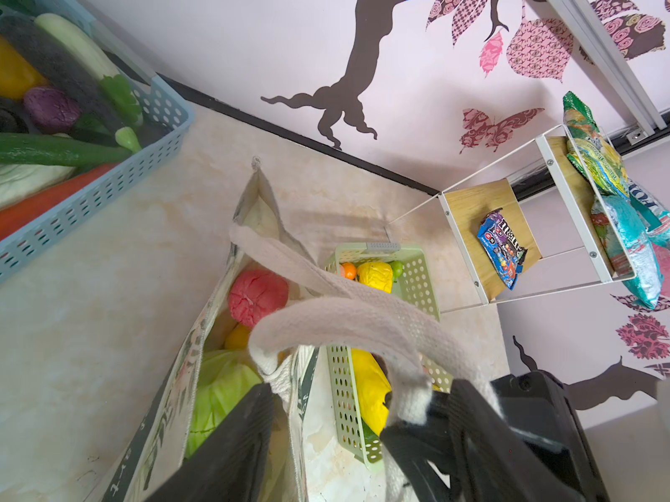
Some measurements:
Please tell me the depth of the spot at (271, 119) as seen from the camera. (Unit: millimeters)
The camera sees the spot at (271, 119) at a depth of 560 millimetres.
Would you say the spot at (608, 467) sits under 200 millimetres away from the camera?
Yep
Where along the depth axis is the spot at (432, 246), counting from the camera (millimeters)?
The image puts the spot at (432, 246) at a depth of 692 millimetres.
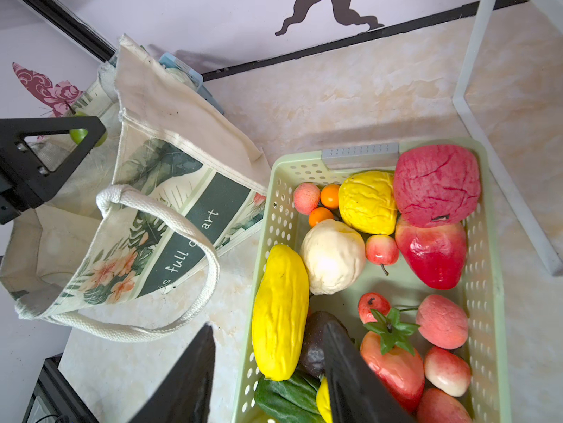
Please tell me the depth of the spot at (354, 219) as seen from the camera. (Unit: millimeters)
The camera sees the spot at (354, 219) at a depth of 270 millimetres.
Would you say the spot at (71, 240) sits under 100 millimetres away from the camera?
Nope
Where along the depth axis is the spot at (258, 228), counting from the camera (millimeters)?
The image puts the spot at (258, 228) at a depth of 384 millimetres.
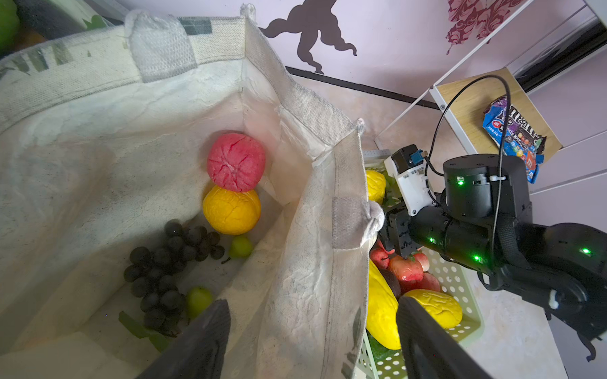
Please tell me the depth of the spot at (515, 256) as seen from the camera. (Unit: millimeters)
The camera sees the spot at (515, 256) at a depth of 217 millimetres.
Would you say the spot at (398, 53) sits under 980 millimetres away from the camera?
Yep
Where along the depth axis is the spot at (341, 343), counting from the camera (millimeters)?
The image puts the spot at (341, 343) at a depth of 151 millimetres.
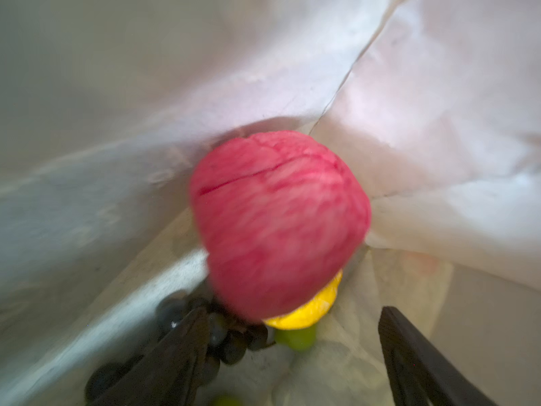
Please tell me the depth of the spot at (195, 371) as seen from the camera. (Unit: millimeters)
The camera sees the spot at (195, 371) at a depth of 91 millimetres.
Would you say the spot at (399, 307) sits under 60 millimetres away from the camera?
Nope
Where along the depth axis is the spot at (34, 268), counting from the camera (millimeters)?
The image puts the spot at (34, 268) at a depth of 77 millimetres.
